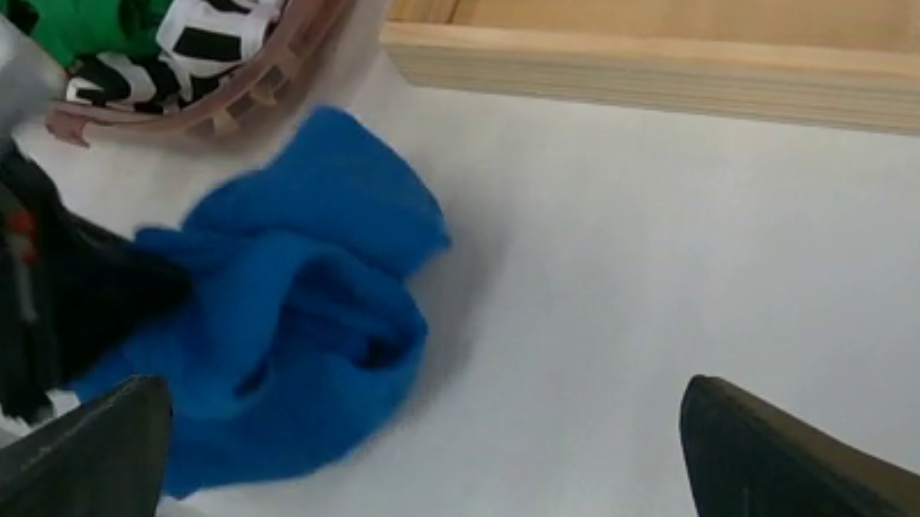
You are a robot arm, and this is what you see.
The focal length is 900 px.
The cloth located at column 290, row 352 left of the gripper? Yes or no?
yes

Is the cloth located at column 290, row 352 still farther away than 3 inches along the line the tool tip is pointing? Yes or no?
yes

